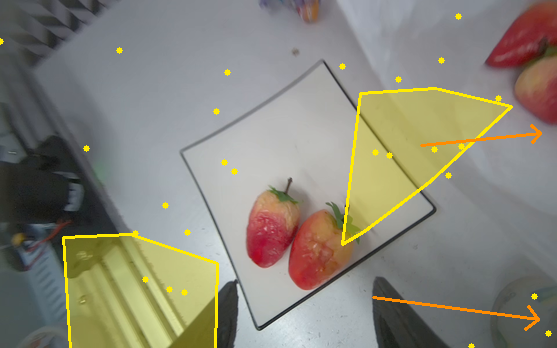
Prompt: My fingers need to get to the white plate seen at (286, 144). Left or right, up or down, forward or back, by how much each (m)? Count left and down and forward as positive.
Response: (+0.000, -0.011, +0.180)

